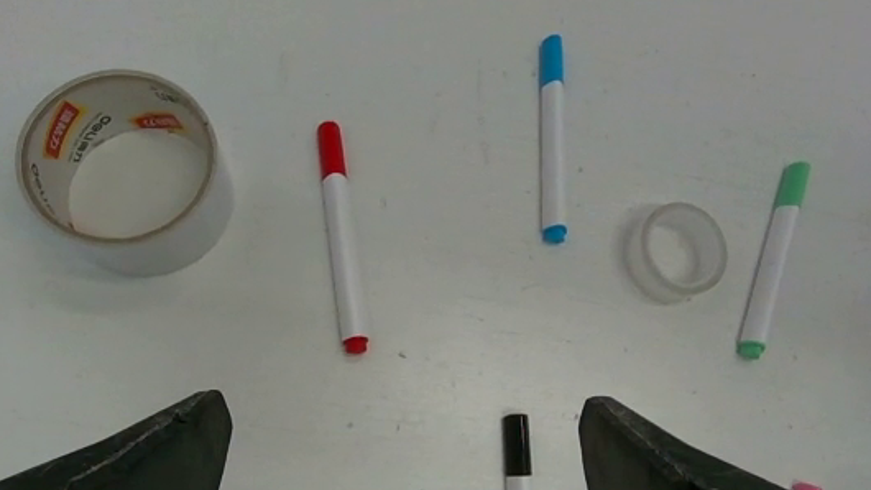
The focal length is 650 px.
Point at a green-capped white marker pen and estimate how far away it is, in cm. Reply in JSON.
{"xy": [792, 181], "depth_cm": 37.0}
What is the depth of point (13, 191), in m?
0.32
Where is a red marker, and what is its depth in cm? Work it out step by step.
Location: (329, 137)
Edge pixels: (325, 122), (357, 353)
Size in pixels = √((357 − 325)² + (353 − 122)²) = 233 px
Real size ≈ 12.3 cm
Depth = focal length × real size / size in pixels = 650 × 12.3 / 233 = 34.3 cm
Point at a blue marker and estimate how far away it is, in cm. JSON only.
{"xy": [553, 60], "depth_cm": 36.3}
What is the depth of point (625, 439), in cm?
11.7
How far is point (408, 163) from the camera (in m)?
0.35
